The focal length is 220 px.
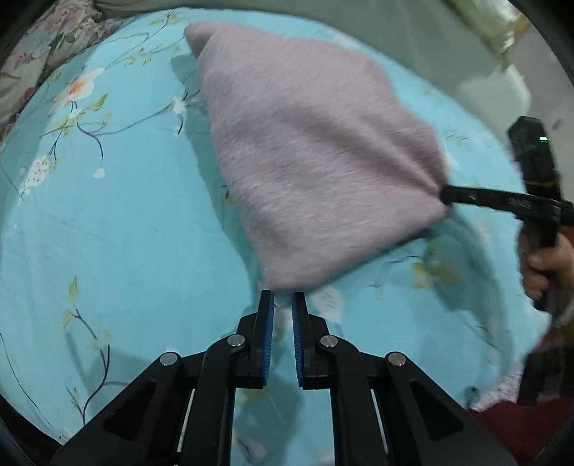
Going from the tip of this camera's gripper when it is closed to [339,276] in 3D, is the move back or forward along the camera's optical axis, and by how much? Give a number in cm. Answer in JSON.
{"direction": "forward", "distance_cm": 4.3}

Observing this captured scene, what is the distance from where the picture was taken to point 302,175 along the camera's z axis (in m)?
0.156

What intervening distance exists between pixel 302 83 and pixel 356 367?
21.4 cm

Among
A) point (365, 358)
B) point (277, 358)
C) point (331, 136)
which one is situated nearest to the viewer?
point (365, 358)

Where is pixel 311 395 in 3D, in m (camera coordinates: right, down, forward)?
(0.021, 0.112, 0.131)

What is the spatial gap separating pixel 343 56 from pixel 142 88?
0.269m

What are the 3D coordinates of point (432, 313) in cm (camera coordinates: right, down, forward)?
(16.1, 7.7, 18.8)

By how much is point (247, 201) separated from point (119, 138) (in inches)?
6.22

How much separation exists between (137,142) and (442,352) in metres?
0.383

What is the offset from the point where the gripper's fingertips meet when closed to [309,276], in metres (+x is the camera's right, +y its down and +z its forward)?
(0.019, -0.010, 0.019)

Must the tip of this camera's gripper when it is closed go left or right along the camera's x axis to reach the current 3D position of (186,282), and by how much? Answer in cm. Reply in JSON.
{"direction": "left", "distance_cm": 6.5}

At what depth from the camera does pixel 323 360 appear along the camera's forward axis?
7.2 centimetres

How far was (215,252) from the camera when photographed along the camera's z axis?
15.1cm

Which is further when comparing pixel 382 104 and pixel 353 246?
pixel 382 104

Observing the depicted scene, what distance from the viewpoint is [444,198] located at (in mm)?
181

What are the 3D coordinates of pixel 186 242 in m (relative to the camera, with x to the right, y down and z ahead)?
(-0.068, 0.001, 0.148)

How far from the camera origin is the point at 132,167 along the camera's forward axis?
0.154m

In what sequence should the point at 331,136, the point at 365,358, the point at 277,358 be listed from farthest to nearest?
the point at 331,136 > the point at 277,358 > the point at 365,358

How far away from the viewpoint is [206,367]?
2.45 inches

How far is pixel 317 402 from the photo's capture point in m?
0.130

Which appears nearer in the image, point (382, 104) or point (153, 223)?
point (153, 223)

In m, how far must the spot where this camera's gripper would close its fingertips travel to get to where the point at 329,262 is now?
0.044

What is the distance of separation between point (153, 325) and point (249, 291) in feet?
0.235

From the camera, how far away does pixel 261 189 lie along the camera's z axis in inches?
5.73

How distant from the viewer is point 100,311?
11.1cm

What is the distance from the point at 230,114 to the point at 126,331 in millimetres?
175
